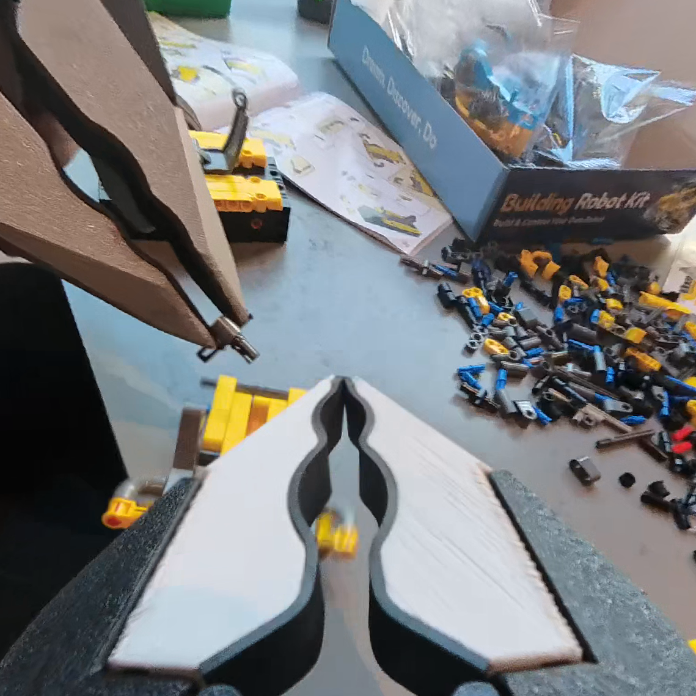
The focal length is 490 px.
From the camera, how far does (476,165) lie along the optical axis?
1.192 ft

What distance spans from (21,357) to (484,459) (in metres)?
0.379

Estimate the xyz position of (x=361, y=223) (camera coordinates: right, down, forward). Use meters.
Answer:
(0.010, -0.079, 0.360)

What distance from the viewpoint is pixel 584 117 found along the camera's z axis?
1.584 ft

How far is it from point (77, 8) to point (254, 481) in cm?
13.8

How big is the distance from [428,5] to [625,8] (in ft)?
0.857

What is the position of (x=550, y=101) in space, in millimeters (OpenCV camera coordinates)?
(159, -185, 426)

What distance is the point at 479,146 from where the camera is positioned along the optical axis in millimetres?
357

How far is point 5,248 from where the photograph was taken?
0.459 feet

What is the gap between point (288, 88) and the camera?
46.3 cm

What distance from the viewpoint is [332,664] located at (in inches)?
6.27

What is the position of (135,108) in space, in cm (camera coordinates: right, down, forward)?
(-5.9, -6.4, 15.2)

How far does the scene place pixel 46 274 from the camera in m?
0.466

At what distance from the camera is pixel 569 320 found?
1.101 feet

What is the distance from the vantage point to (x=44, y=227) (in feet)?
0.451

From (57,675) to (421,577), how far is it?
0.050 m
